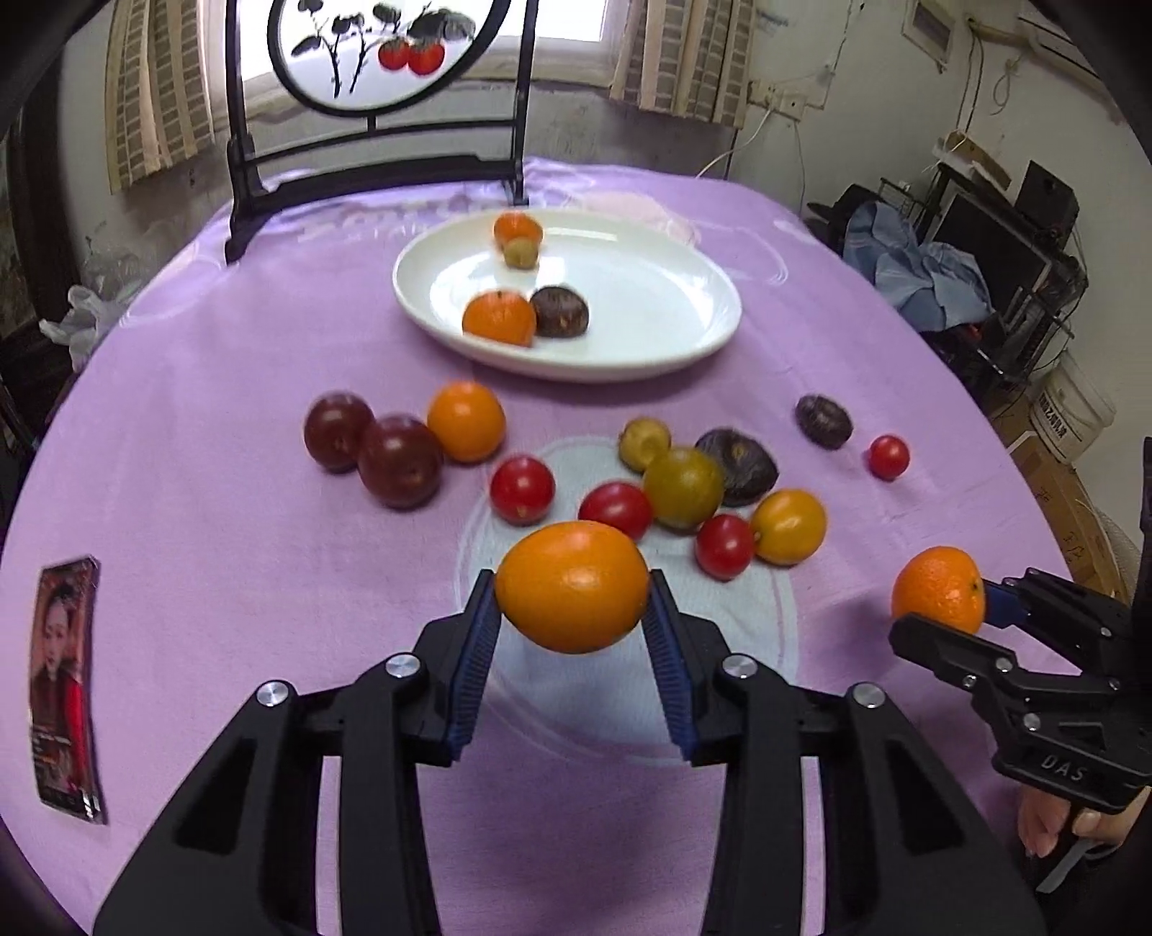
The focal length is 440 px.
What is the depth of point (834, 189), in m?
1.017
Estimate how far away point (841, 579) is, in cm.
19.9
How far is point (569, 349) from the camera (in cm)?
27.1
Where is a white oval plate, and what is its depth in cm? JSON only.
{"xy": [648, 287], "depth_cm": 34.0}
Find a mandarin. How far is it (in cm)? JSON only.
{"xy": [938, 590], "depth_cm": 11.4}
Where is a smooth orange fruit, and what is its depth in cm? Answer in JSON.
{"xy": [572, 587], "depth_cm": 9.7}
